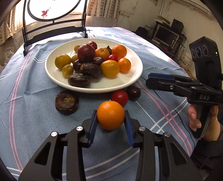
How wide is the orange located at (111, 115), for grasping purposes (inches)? 1.4
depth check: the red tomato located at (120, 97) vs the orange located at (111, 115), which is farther red tomato
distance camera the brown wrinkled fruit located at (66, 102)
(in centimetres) 12.2
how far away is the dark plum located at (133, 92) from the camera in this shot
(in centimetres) 15.3
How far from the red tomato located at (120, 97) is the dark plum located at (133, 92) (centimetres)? 3.1
